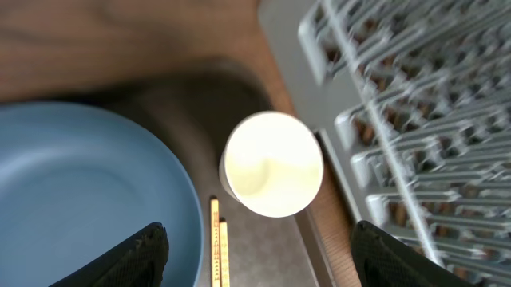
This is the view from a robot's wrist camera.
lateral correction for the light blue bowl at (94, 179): Left 5.4 inches.
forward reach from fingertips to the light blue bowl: 4.4 inches.
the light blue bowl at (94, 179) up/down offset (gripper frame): Down 2.0 inches.
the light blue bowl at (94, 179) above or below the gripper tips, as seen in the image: Above.
